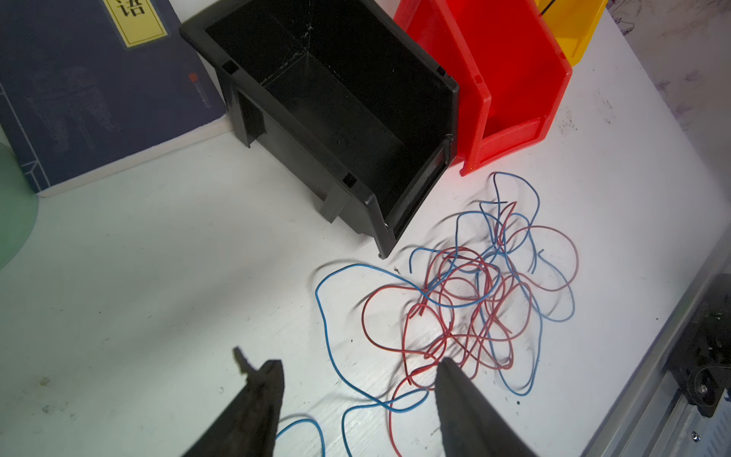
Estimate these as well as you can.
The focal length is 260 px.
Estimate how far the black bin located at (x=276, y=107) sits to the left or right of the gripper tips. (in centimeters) left 4.8
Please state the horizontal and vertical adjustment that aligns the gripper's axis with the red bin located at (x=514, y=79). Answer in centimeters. right 16.7 / up 9.5
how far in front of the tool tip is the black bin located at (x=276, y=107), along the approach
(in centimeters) 9.6
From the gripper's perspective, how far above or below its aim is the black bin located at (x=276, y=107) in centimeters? up 7.8
